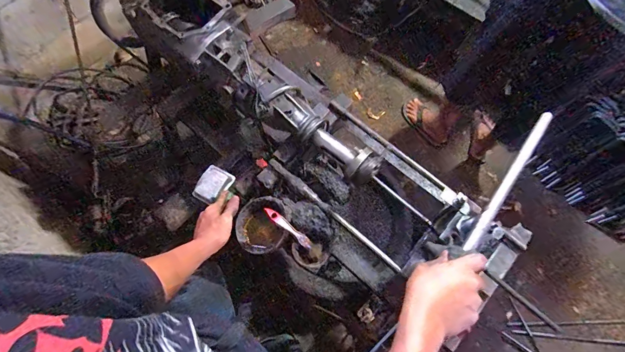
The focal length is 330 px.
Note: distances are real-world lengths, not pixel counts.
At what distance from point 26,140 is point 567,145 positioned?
2.200m

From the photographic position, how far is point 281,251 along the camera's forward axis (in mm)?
1062

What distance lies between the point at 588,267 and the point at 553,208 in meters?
0.258

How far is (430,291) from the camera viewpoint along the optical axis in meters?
0.419

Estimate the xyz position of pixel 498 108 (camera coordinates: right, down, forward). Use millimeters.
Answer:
(785, -285, 1391)

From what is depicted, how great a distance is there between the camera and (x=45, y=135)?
4.487ft

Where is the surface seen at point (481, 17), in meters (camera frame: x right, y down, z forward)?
(0.679, -0.635, 1.322)

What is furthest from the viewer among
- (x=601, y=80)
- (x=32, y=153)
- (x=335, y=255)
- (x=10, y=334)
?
(x=32, y=153)

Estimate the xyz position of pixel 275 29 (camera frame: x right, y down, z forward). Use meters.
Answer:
(-0.191, -0.749, 1.683)

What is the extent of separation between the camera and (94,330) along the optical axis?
256 mm

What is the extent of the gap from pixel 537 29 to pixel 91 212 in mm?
1884

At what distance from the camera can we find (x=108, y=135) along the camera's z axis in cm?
152.3

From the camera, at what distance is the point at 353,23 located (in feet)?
5.329

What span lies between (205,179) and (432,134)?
109.3 cm

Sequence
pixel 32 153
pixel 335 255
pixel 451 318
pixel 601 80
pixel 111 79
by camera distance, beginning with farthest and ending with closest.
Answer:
pixel 111 79, pixel 32 153, pixel 601 80, pixel 335 255, pixel 451 318

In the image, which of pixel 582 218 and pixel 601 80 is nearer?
pixel 601 80

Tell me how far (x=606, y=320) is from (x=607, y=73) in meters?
0.929

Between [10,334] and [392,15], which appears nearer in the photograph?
[10,334]

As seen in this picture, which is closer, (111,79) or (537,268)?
(537,268)

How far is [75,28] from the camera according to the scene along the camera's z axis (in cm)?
140.9

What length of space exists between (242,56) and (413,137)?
1.031 meters

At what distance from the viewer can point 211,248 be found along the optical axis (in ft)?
1.987

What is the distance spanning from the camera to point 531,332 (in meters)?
1.257
